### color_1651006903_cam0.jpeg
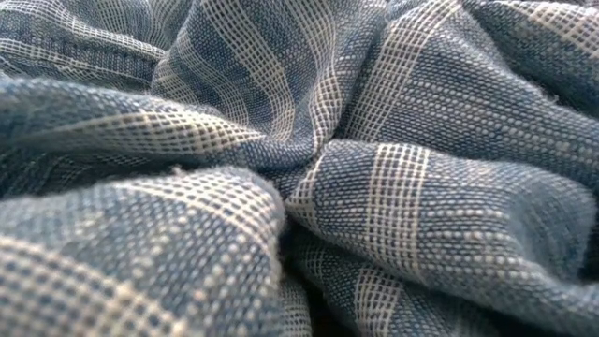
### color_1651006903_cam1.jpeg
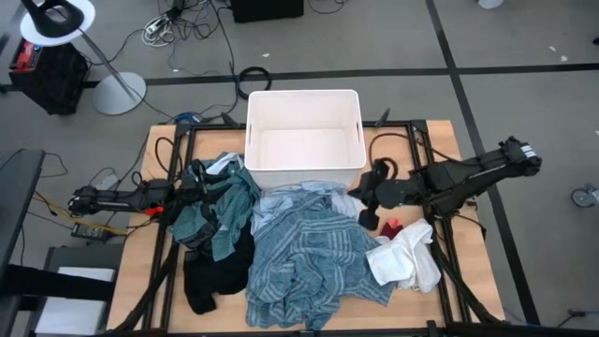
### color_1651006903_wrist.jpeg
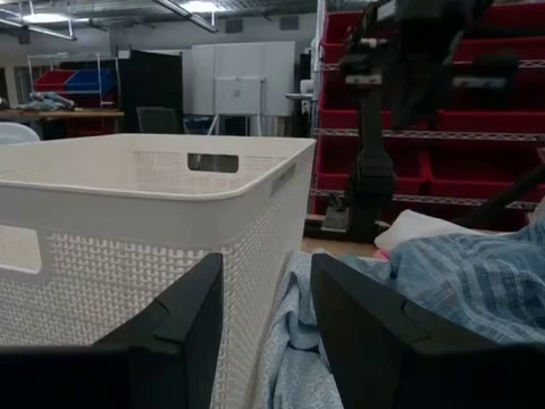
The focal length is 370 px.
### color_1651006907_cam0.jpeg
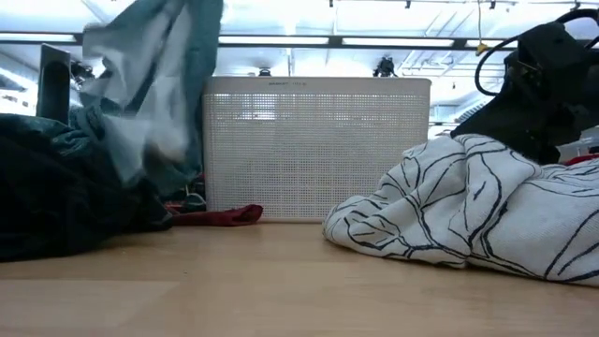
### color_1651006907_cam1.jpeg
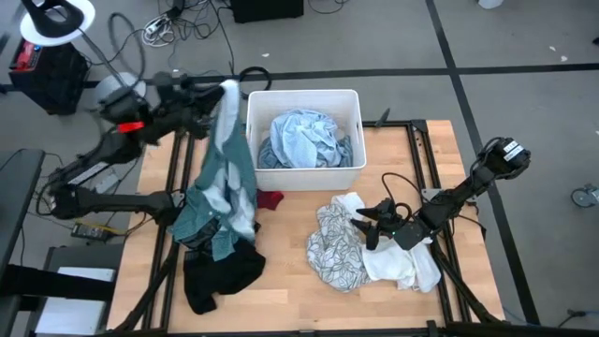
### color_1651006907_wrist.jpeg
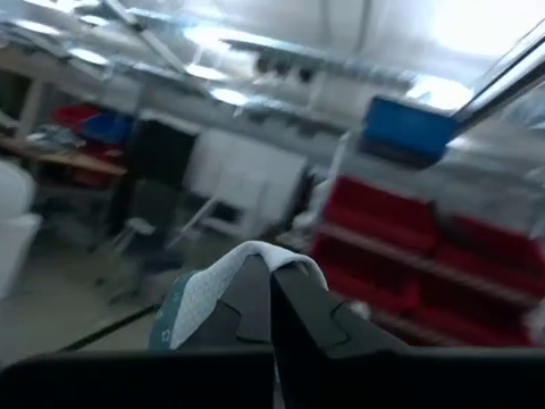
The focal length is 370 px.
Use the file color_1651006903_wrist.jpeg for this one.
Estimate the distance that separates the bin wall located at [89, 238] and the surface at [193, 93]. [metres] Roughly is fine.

I get 5.1 m.

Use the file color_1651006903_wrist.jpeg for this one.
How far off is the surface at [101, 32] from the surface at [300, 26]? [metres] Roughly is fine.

Just about 2.9 m.

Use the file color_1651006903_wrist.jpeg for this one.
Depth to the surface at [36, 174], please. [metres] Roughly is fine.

About 0.4 m from the camera.

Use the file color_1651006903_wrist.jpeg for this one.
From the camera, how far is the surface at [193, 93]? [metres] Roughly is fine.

5.0 m or so.

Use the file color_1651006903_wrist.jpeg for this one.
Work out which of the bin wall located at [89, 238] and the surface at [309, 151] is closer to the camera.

Looks like the bin wall located at [89, 238].

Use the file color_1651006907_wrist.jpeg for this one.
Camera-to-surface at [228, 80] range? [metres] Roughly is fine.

Roughly 4.5 m.

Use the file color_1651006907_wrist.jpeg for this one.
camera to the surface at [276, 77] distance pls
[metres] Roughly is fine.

Around 4.4 m.

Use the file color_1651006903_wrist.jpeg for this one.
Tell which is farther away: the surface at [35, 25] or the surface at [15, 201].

Farther: the surface at [35, 25]

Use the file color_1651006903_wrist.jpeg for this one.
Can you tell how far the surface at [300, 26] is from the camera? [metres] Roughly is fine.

Close to 5.2 m.

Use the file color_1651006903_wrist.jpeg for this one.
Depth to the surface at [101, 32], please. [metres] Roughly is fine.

Depth: 5.3 m.

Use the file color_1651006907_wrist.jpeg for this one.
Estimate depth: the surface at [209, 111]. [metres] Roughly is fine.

It's roughly 5.2 m from the lens.

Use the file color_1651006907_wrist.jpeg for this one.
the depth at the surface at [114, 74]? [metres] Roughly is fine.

Roughly 5.4 m.

